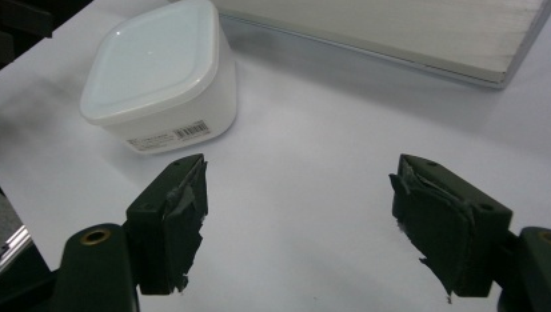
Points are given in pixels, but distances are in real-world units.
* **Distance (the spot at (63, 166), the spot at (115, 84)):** 4.9 in
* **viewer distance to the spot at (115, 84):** 8.7 in
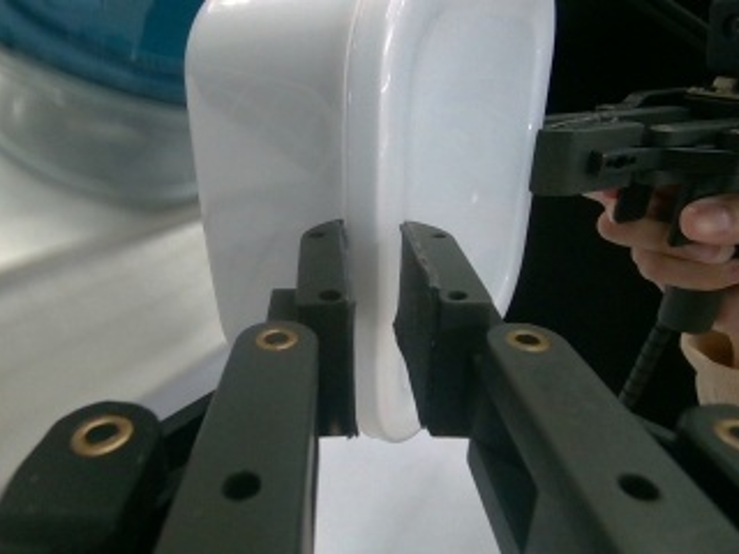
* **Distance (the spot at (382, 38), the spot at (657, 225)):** 7.1 in
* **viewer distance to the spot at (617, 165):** 7.4 in
